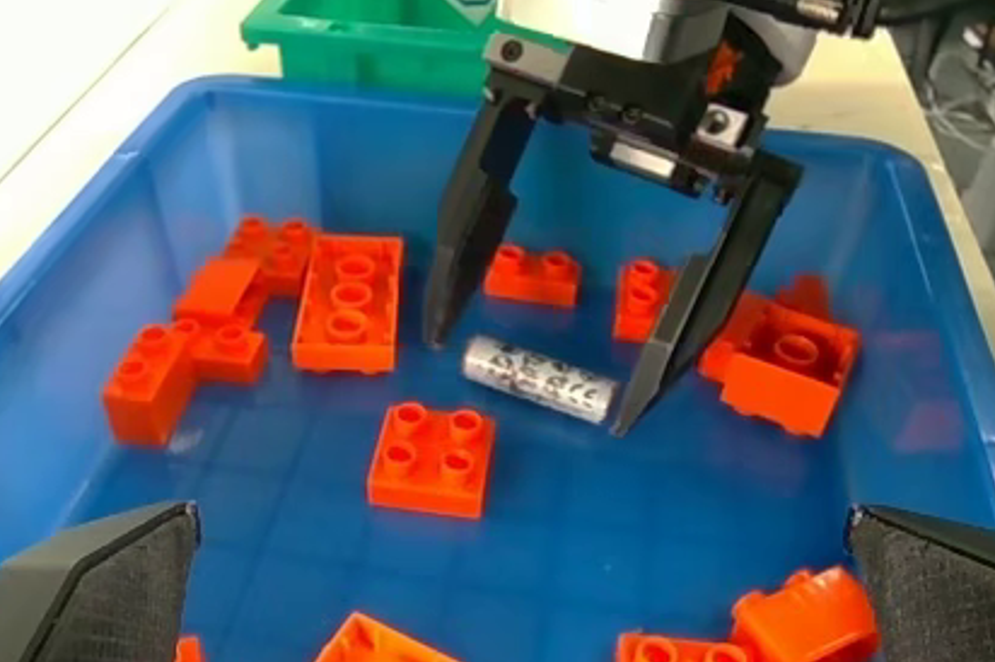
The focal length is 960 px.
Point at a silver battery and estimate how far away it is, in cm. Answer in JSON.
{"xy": [520, 373], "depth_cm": 27.6}
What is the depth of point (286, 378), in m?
0.29
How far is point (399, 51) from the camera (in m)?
0.30
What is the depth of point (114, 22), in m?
0.51
